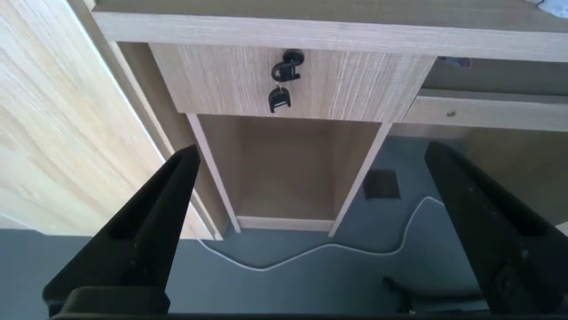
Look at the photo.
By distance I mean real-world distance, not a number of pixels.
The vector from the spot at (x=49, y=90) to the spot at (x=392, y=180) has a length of 90.6 centimetres.
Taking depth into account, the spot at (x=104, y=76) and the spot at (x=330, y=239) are 71.8 centimetres apart.
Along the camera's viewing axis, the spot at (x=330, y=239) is 85.3 centimetres out.
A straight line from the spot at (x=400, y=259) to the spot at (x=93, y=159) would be 78.9 centimetres long.
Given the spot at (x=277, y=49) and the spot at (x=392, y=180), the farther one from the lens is the spot at (x=392, y=180).
